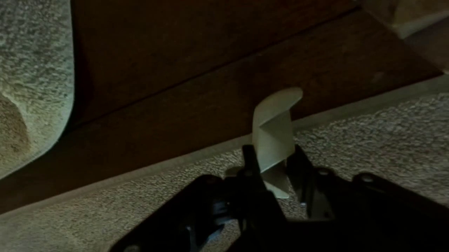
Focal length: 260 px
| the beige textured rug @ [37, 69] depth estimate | 15.7cm |
